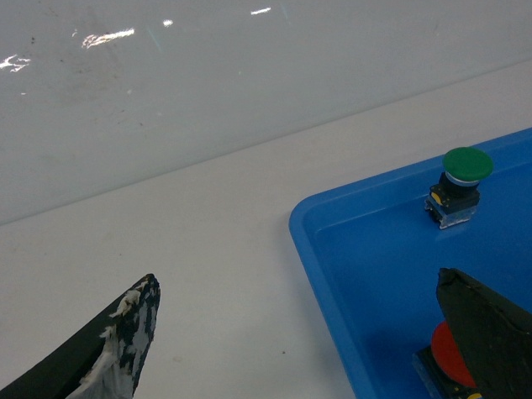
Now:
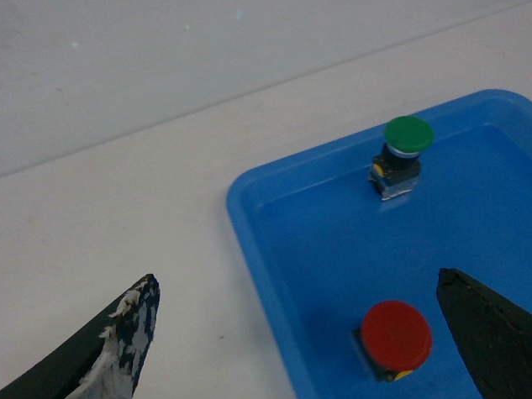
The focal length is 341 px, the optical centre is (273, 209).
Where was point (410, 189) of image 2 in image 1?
[468, 218]
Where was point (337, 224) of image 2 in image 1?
[395, 250]
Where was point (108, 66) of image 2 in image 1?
[184, 104]
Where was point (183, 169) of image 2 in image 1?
[245, 195]
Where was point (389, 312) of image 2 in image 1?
hidden
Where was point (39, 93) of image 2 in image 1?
[125, 127]
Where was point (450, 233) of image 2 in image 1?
[512, 263]
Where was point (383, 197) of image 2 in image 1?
[441, 226]
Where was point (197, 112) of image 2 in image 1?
[258, 145]
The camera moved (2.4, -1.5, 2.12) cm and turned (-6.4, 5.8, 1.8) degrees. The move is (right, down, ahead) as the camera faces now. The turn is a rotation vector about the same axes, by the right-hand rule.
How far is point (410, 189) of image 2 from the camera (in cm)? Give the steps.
Match in image 1: (468, 218)
Lens distortion: small
Without the rotation = (468, 218) rotated by (6.4, -5.8, -1.8) degrees = (425, 175)
Parallax in x = 425 − 410 = 15 px
Pixels from centre = 425 − 273 = 152 px
Depth = (focal length × move right − pixels from centre × move ahead) ÷ parallax = (341 × 2.4 − 152 × 2.12) ÷ 15 = (818.4 − 322.24) ÷ 15 = 496.16 ÷ 15 = 33.1 cm
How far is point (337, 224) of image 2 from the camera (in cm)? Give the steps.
Match in image 1: (395, 250)
Lens distortion: small
Without the rotation = (395, 250) rotated by (6.4, -5.8, -1.8) degrees = (357, 208)
Parallax in x = 357 − 337 = 20 px
Pixels from centre = 357 − 273 = 84 px
Depth = (focal length × move right − pixels from centre × move ahead) ÷ parallax = (341 × 2.4 − 84 × 2.12) ÷ 20 = (818.4 − 178.08) ÷ 20 = 640.32 ÷ 20 = 32.0 cm
